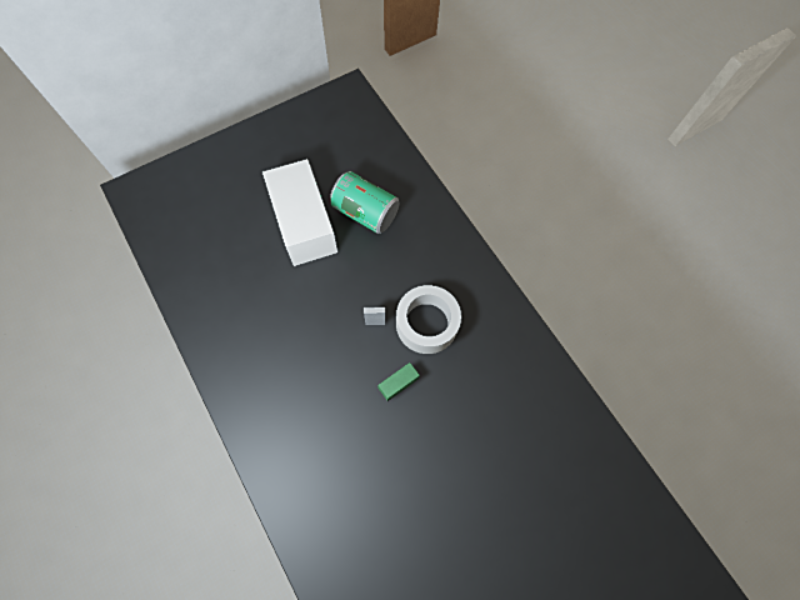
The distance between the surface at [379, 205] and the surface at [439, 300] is 200 mm.
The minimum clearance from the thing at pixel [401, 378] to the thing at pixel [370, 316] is 86 mm.
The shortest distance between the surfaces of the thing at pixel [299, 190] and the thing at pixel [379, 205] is 16 mm.
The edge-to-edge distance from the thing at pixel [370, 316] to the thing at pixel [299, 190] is 143 mm.
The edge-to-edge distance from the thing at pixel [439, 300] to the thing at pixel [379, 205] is 133 mm.
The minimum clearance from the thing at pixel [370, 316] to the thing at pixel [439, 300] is 20 mm.
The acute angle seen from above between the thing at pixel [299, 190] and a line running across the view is 70 degrees.
